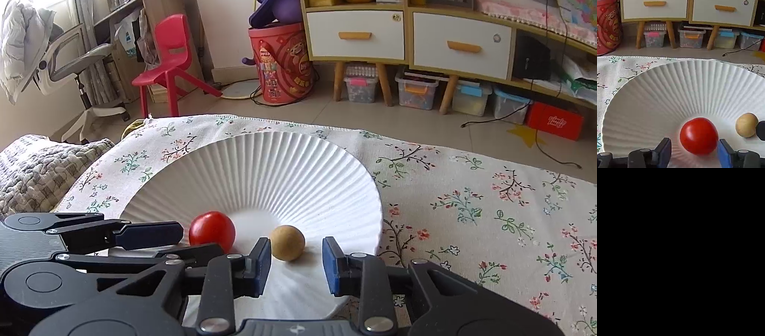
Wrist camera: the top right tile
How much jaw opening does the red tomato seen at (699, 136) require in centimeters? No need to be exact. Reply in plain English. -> I'd say 4 centimetres.
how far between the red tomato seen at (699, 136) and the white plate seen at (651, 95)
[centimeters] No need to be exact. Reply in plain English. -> About 8 centimetres.
